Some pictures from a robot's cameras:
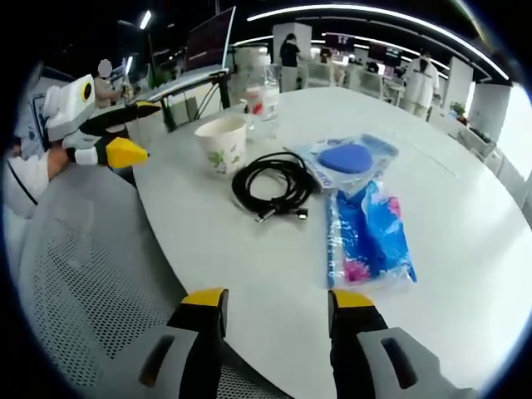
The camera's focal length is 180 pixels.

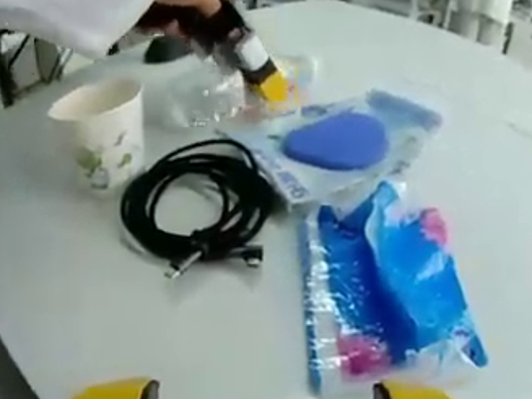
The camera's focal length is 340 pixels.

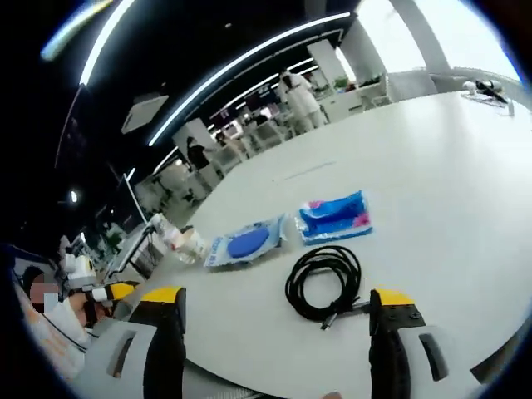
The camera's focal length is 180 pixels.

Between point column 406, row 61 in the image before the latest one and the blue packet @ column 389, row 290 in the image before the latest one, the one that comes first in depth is the blue packet @ column 389, row 290 in the image before the latest one.
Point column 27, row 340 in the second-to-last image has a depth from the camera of 165 mm.
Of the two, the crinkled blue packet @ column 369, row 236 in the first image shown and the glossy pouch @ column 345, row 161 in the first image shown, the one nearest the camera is the crinkled blue packet.
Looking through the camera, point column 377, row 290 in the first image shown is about 147 mm away.
